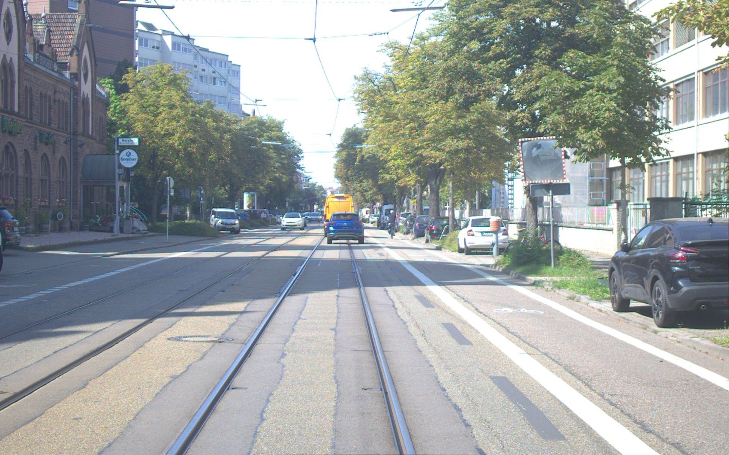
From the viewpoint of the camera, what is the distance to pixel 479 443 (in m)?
8.85

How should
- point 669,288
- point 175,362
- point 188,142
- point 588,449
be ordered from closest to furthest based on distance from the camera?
point 588,449 < point 175,362 < point 669,288 < point 188,142

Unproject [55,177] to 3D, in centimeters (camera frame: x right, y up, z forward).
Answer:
(-1530, 226, 6494)

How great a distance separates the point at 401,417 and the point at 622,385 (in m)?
3.14

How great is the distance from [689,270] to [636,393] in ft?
22.1

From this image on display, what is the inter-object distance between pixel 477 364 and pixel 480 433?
4.34m

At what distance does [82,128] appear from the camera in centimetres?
7045

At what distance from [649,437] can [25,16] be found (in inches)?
2023

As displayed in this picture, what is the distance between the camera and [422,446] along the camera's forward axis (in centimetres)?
860

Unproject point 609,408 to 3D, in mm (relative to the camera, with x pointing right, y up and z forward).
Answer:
(2041, -1518, 10712)

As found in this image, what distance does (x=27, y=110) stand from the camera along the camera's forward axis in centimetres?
5718

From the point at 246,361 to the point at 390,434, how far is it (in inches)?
187

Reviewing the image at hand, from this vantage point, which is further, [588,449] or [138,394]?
[138,394]

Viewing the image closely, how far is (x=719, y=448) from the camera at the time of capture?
899 centimetres

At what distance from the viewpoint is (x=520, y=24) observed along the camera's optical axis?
34.7m

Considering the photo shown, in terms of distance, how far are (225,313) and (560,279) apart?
12386 millimetres

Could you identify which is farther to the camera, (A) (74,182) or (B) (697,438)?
(A) (74,182)

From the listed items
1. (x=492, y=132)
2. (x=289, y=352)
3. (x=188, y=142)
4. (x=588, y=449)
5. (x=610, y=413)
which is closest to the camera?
(x=588, y=449)

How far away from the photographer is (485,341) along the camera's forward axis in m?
16.1

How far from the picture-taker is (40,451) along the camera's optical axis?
27.4 feet

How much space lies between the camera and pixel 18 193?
186 feet

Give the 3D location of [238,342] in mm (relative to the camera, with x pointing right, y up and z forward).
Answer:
(-1462, -1412, 15366)

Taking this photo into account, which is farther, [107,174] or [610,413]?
[107,174]
